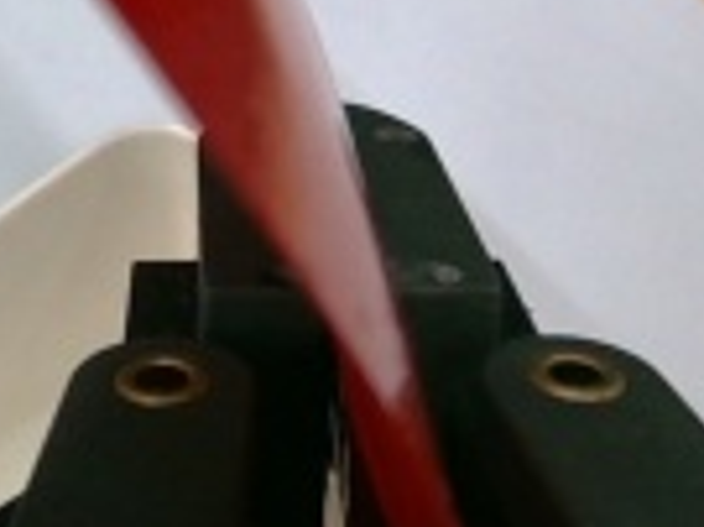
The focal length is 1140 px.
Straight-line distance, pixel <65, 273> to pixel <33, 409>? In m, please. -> Somewhere around 0.051 meters.
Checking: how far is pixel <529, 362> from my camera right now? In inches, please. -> 3.0 inches.
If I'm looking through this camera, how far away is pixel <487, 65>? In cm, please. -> 38.9 centimeters or so.
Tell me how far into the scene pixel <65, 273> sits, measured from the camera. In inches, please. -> Depth: 11.8 inches.
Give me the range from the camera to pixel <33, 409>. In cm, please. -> It's about 32.8 centimeters away.
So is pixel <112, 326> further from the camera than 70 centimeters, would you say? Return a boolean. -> False
